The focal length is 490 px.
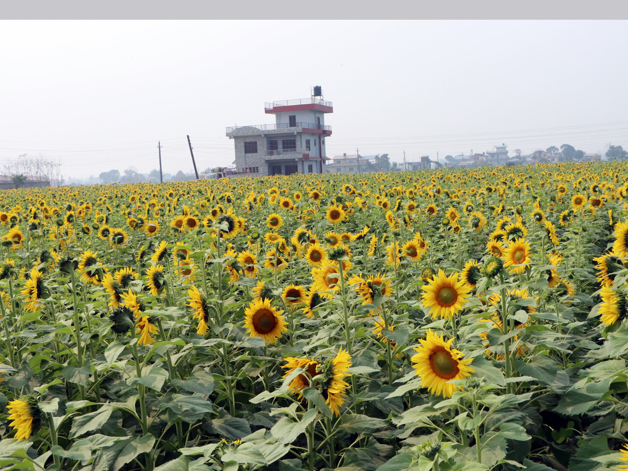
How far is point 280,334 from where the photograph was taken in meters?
3.12

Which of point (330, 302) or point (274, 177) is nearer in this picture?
point (330, 302)

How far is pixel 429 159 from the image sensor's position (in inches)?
2230

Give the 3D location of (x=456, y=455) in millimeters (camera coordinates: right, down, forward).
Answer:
(527, 810, 1819)

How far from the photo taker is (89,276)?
13.8ft

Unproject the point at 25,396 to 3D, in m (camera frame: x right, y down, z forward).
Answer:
(-1.28, 0.71, 2.21)

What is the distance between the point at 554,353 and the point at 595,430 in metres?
0.92

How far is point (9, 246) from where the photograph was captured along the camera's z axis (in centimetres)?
576

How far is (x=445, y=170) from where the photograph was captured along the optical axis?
25.8 m

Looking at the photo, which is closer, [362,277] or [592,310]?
[592,310]

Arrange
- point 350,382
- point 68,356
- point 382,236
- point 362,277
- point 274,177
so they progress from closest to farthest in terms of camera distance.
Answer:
point 350,382, point 68,356, point 362,277, point 382,236, point 274,177

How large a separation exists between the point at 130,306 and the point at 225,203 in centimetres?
740

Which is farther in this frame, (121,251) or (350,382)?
(121,251)

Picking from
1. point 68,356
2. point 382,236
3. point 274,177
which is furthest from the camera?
point 274,177

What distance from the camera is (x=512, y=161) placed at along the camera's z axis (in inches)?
1255

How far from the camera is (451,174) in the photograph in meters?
18.4

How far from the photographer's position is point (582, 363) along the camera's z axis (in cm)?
272

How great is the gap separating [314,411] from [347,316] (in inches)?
40.2

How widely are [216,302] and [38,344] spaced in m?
1.31

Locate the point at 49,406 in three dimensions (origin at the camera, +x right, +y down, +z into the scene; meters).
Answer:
(-1.07, 0.69, 2.01)

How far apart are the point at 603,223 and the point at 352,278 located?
5.57 m

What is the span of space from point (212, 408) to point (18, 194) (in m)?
21.1

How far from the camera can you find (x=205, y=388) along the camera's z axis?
2.60m
